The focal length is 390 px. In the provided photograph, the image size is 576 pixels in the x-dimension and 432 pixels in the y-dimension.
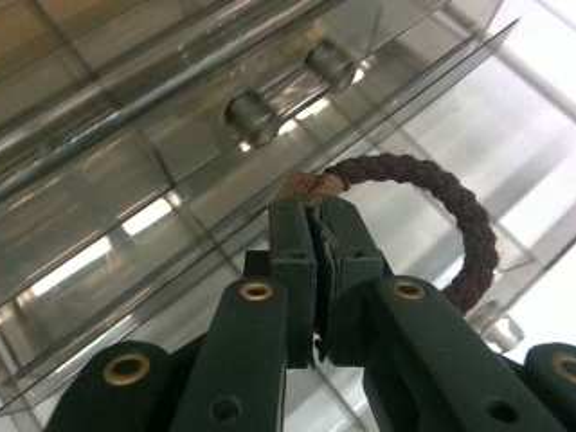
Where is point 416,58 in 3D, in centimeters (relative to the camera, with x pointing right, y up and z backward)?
(6.9, 8.5, -21.4)

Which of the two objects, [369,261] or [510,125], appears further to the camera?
[510,125]

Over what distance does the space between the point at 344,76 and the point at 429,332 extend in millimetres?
65

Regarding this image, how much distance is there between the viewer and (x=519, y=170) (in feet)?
0.624

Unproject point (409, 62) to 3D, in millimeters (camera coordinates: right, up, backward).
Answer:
(65, 83, -213)

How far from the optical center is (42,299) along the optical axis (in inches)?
6.38

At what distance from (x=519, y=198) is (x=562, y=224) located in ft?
0.068

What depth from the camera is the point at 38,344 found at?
15.5cm

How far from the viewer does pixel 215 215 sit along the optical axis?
0.585ft

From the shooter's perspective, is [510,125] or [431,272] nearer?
[431,272]

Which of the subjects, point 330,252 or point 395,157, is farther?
point 395,157

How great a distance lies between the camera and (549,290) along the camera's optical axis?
168mm

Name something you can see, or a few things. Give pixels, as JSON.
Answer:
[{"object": "bracelet", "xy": [465, 216]}]

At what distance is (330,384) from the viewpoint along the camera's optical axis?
15.2cm

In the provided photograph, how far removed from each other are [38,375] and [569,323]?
0.707 ft

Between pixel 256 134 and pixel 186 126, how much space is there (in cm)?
1.6

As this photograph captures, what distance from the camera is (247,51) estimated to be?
0.085 m

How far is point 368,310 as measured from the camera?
0.249ft
